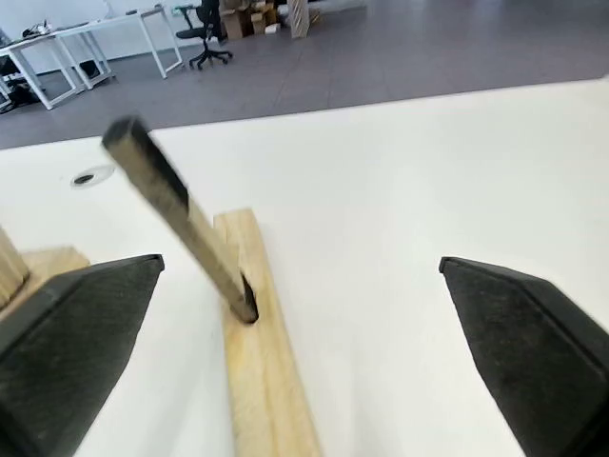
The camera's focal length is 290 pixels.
true distance pixel column 345, row 160 to pixel column 237, row 216: 14.9 centimeters.
more distant: pixel column 514, row 408 or pixel column 284, row 268: Pixel column 284, row 268.
camera proximity pixel column 237, row 216 vs pixel column 104, row 327: Pixel column 104, row 327.
